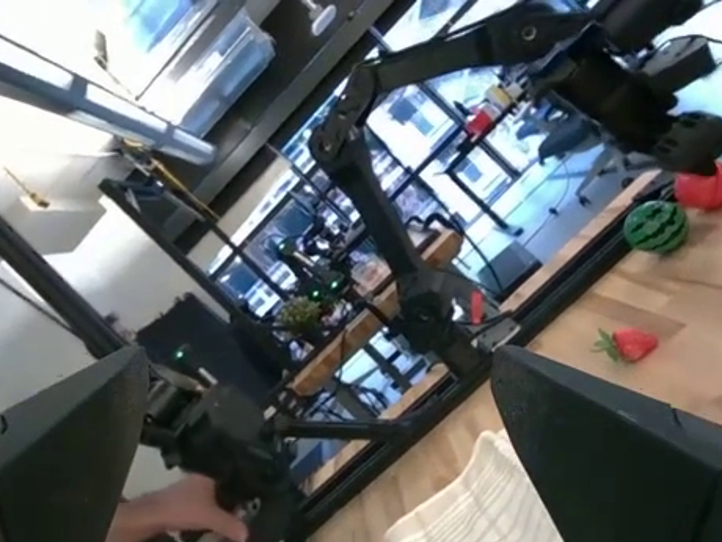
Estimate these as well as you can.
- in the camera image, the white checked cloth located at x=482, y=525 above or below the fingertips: Below.
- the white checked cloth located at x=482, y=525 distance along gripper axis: 252 millimetres.
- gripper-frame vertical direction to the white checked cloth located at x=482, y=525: Down.
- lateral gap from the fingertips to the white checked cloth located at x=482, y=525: Right: 164 millimetres.
